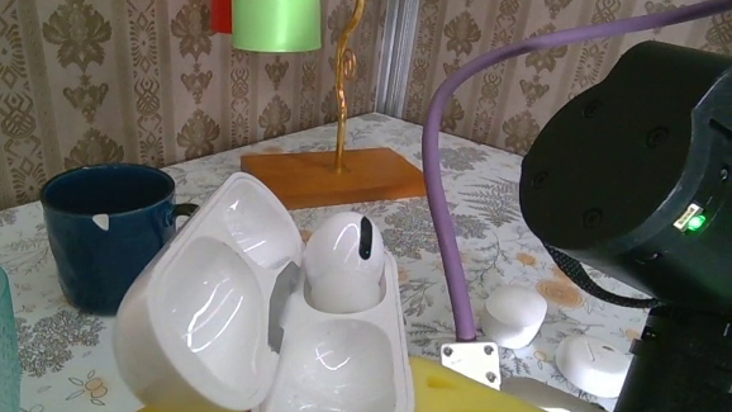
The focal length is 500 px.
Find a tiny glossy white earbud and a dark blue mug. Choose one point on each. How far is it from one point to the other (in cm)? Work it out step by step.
Tiny glossy white earbud: pixel (345, 255), depth ≈ 8.8 cm
Dark blue mug: pixel (114, 244), depth ≈ 32.7 cm
Offset across the image ≈ 14.7 cm
Depth offset = 32.7 - 8.8 = 23.9 cm
Total distance = √(offset across the image² + depth offset²) = √(14.7² + 23.9²) = 28.1 cm
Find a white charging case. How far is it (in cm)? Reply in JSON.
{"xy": [220, 339], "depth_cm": 6.2}
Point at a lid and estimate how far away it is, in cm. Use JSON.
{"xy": [207, 303], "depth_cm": 6.4}
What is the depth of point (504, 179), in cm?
67.9
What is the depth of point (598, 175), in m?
0.144
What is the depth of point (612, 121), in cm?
14.8
